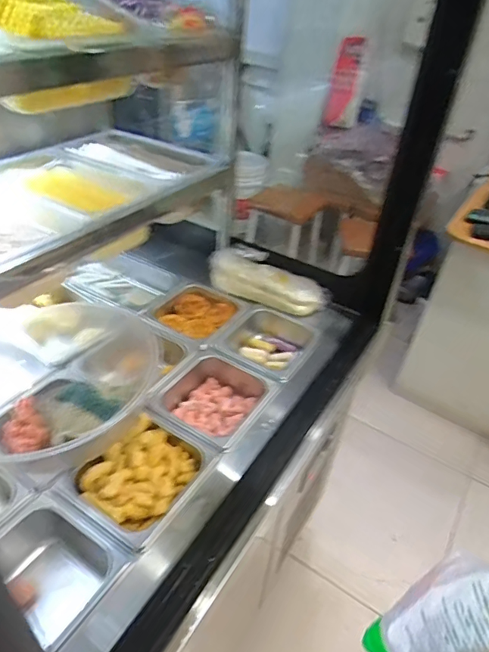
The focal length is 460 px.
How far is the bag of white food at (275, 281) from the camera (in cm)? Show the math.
Edge pixels: (208, 259), (321, 309)
Real span ≈ 26.4 cm
Span in the image = √((321 - 208)² + (309 - 259)²) = 124 px
Depth = focal length · real span / span in the image = 460 · 26.4 / 124 = 97.9 cm
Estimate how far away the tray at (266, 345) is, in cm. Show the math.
Edge pixels: (231, 326), (302, 365)
Real span ≈ 15.9 cm
Span in the image = √((302 - 231)² + (365 - 326)²) = 81 px
Depth = focal length · real span / span in the image = 460 · 15.9 / 81 = 90.3 cm
